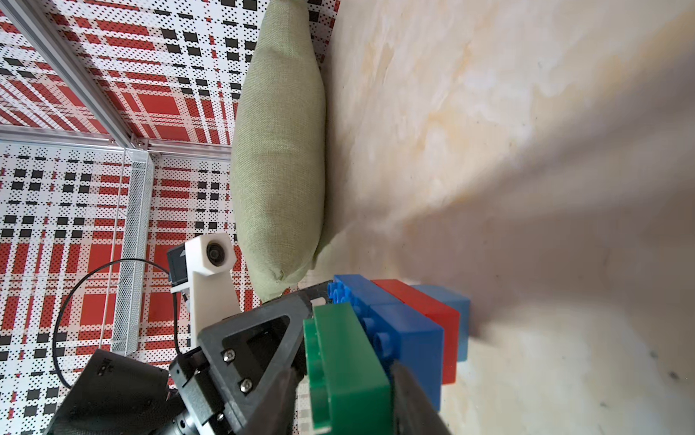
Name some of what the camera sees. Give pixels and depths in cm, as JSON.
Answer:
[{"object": "green studded plastic brick", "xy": [352, 375], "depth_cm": 8.4}]

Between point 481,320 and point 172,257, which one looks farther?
point 172,257

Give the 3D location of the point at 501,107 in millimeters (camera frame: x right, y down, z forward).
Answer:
(74, -49, 143)

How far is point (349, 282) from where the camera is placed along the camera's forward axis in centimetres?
17.5

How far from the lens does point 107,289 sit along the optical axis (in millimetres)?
685

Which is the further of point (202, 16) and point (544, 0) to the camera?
point (202, 16)

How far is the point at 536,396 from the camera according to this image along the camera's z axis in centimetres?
11.9

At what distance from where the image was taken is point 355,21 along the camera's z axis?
367 millimetres

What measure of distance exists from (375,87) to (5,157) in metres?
0.95

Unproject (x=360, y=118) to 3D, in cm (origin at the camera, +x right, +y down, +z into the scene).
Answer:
(1.5, -10.6, 33.7)

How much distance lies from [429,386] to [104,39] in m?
0.68

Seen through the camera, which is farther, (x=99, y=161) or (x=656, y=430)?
(x=99, y=161)

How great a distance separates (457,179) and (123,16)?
0.59 meters

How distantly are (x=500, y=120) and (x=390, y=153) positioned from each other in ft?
0.39

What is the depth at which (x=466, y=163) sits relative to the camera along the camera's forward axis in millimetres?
165

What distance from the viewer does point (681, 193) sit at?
0.269ft

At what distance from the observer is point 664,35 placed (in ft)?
0.29

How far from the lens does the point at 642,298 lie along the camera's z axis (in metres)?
0.09
